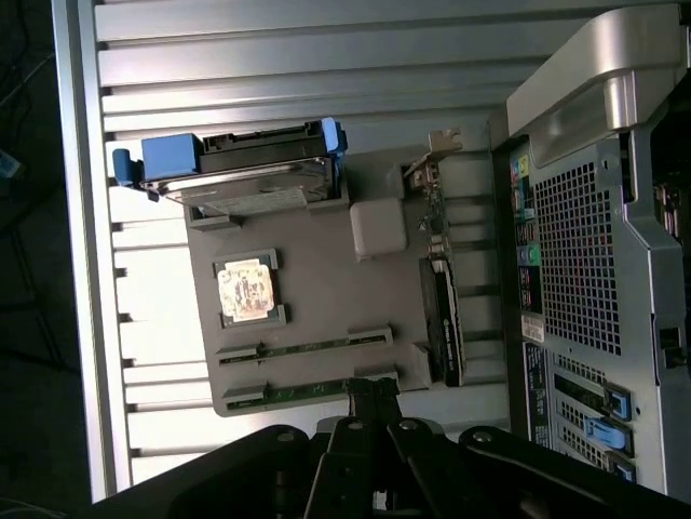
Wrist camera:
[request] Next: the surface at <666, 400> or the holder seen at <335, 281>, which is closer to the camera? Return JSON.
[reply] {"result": "surface at <666, 400>"}
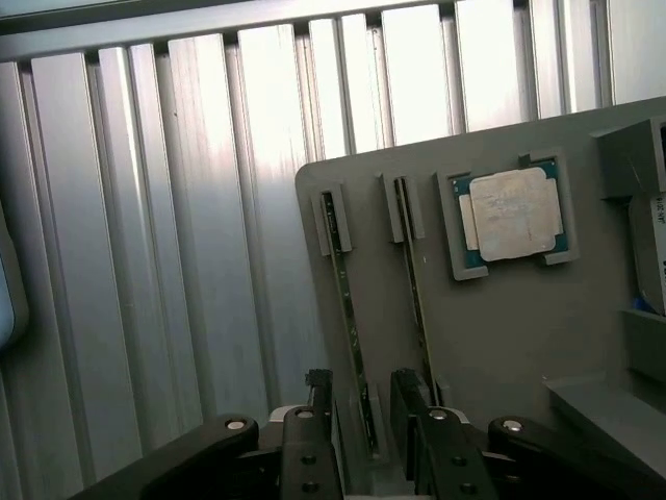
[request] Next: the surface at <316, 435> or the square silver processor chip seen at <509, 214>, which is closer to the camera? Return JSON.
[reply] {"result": "surface at <316, 435>"}
